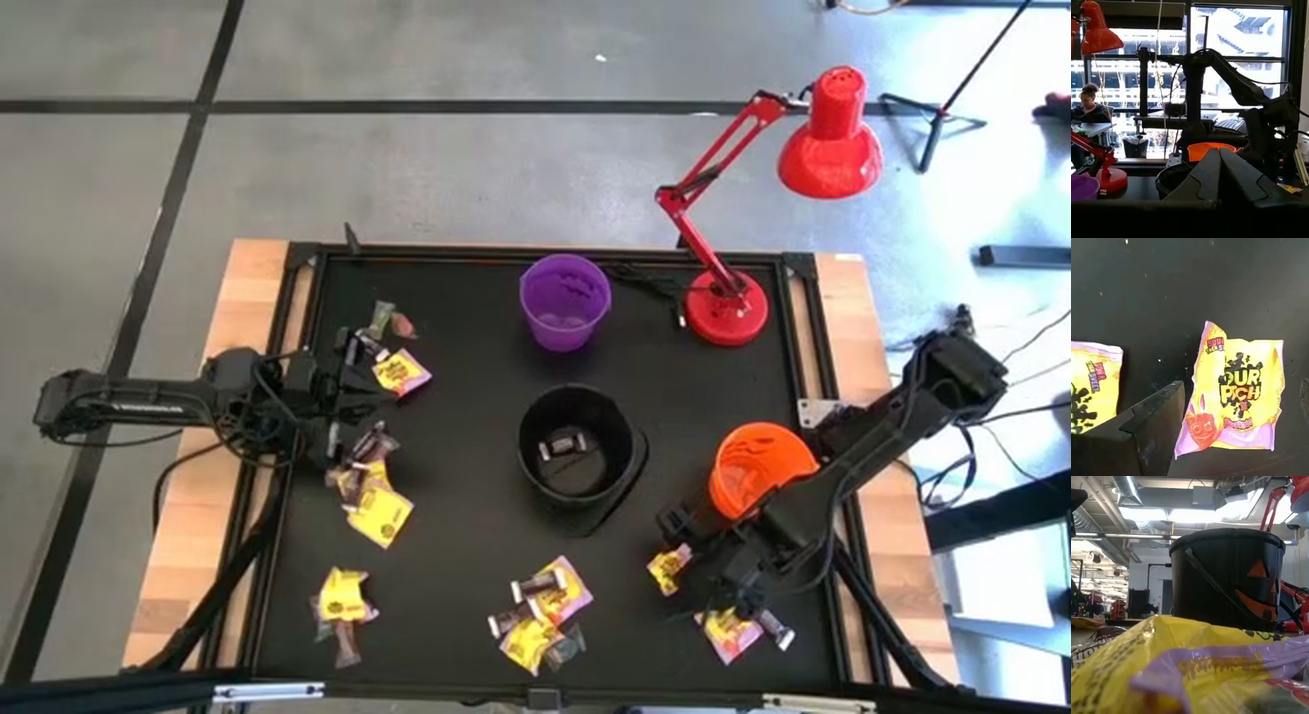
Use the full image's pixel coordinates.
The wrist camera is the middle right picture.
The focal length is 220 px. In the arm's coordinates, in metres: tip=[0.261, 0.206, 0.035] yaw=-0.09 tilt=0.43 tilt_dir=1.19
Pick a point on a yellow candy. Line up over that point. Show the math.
Yellow candy: at (1238, 396)
Where the gripper would land: (1233, 388)
Error right in the image ≈ 0.002 m
Error up in the image ≈ -0.005 m
Image right, in the arm's axes = (cos(yaw), sin(yaw)) = (cos(-0.09), sin(-0.09)) = (0.996, -0.090)
Image up, in the arm's axes = (-sin(yaw), cos(yaw)) = (0.090, 0.996)
Move = error right × image right + error up × image up = 0.002 × (0.996, -0.090) + (-0.005) × (0.090, 0.996) = (0.002, -0.005) m
New position = tip + move = (0.261, 0.206) + (0.002, -0.005) = (0.263, 0.201) m
Distance to move = √(0.002² + (-0.005)²) = 0.005 m
Already lined up (within 0.02 m)? 0.005 < 0.02, so yes
